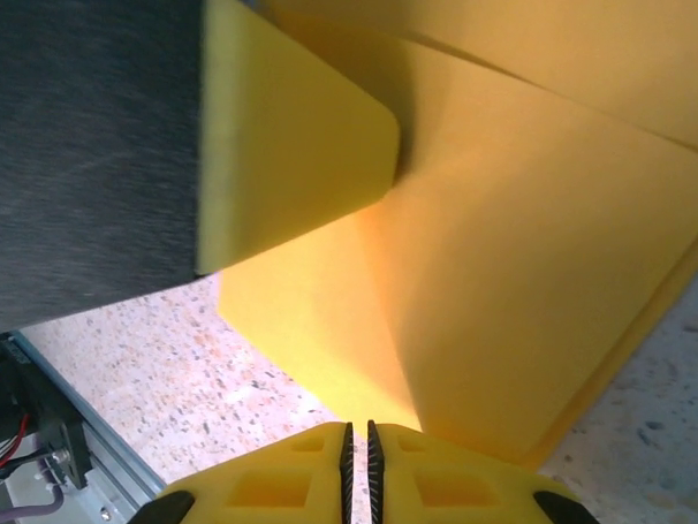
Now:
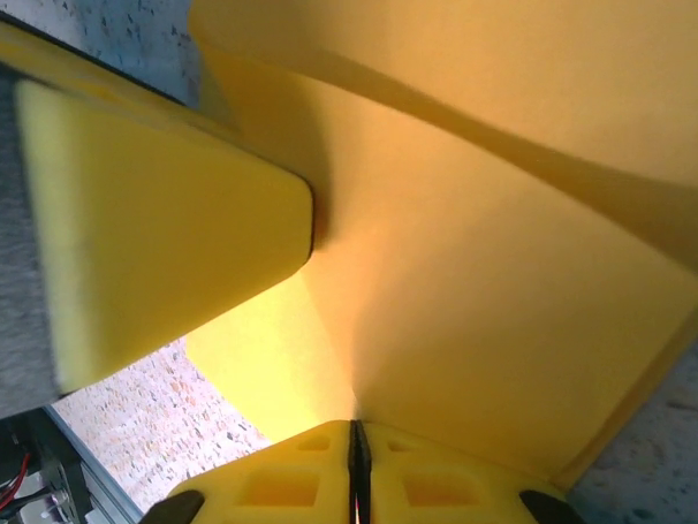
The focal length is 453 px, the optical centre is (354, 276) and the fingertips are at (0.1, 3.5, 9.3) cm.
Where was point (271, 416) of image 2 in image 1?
[305, 362]
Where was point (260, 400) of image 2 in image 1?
[293, 347]
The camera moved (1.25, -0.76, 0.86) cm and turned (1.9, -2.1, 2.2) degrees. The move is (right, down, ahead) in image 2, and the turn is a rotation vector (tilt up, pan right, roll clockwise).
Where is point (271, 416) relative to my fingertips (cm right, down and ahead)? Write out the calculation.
Same point in image 1: (305, 362)
Lens distortion: small
With the camera's turn undone = (305, 362) rotated by (-1.9, 2.1, -2.2) degrees = (325, 379)
Shift in x = 325 - 271 = 54 px
Pixels from centre = 325 - 354 = -29 px
Depth = (focal length * move right - pixels from centre * move ahead) / shift = (453 * 1.25 - (-29) * 0.86) / 54 = (566.25 - (-24.94)) / 54 = 591.19 / 54 = 10.9 cm
Right of the camera = (x - centre x) * depth / focal length = (271 - 354) * 10.9 / 453 = -2.0 cm
Down from the camera = (y - centre y) * depth / focal length = (416 - 276) * 10.9 / 453 = 3.4 cm
From the fingertips = (right, down, depth) - fingertips = (-2.0, 3.4, 10.9) - (0.1, 3.5, 9.3) = (-2.1, -0.1, 1.6) cm
If I closed now, would that point be between the fingertips? maybe
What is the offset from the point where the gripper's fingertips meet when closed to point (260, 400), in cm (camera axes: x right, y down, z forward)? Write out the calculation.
Same point in image 1: (293, 347)
Lens distortion: small
With the camera's turn undone = (293, 347) rotated by (-1.9, 2.1, -2.2) degrees = (313, 364)
Shift in x = 313 - 260 = 53 px
Pixels from centre = 313 - 354 = -41 px
Depth = (focal length * move right - pixels from centre * move ahead) / shift = (453 * 1.25 - (-41) * 0.86) / 53 = (566.25 - (-35.26)) / 53 = 601.51 / 53 = 11.3 cm
Right of the camera = (x - centre x) * depth / focal length = (260 - 354) * 11.3 / 453 = -2.3 cm
Down from the camera = (y - centre y) * depth / focal length = (400 - 276) * 11.3 / 453 = 3.1 cm
From the fingertips = (right, down, depth) - fingertips = (-2.3, 3.1, 11.3) - (0.1, 3.5, 9.3) = (-2.4, -0.4, 2.0) cm
If I closed now, would that point be between the fingertips? no
